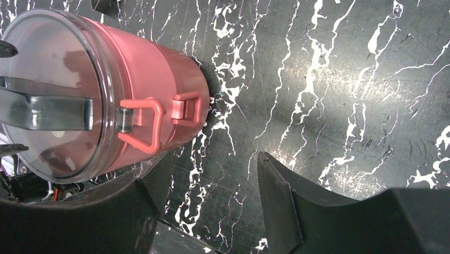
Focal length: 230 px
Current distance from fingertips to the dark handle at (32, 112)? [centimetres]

12.2 cm

